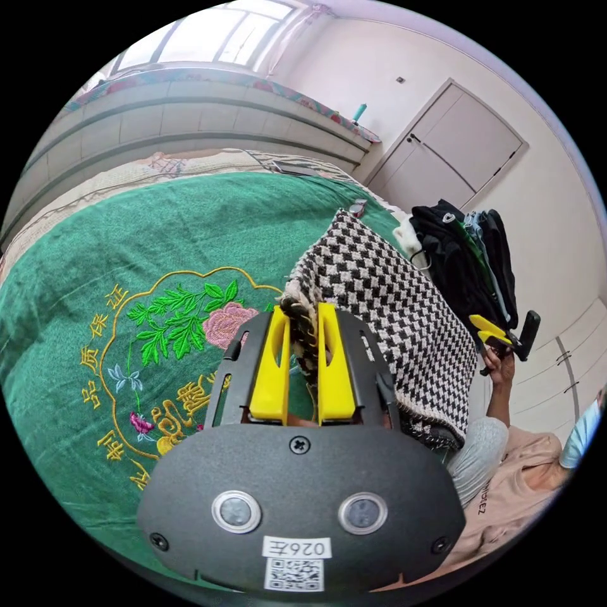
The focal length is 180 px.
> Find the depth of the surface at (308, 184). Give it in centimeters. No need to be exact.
Approx. 43 centimeters
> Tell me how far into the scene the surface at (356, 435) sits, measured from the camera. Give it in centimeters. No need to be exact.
Approx. 5 centimeters
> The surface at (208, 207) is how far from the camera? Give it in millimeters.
Approx. 243 millimeters
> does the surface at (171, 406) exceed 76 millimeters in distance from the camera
Yes
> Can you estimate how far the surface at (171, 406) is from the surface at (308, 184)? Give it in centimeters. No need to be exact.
Approx. 55 centimeters
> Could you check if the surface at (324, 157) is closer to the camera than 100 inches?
Yes
